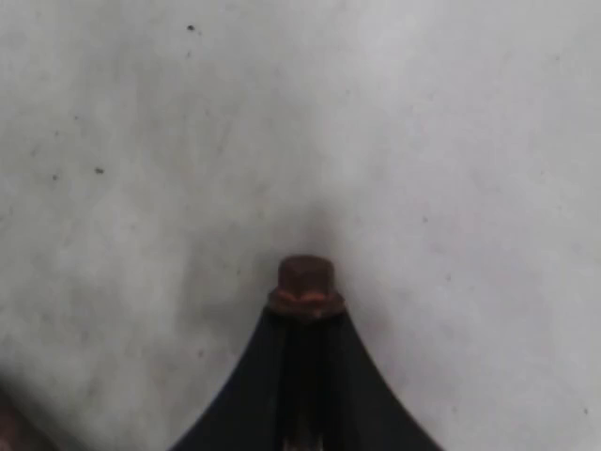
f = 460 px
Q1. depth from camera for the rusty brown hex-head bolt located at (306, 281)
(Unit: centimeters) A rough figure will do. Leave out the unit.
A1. 10

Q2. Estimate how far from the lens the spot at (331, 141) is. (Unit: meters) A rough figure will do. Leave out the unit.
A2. 0.11

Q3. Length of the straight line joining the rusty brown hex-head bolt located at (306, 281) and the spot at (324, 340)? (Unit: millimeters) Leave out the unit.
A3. 13

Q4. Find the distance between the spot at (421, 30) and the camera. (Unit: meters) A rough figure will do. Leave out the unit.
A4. 0.11

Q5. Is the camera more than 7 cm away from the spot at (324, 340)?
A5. Yes.

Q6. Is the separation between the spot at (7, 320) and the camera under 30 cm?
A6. Yes.

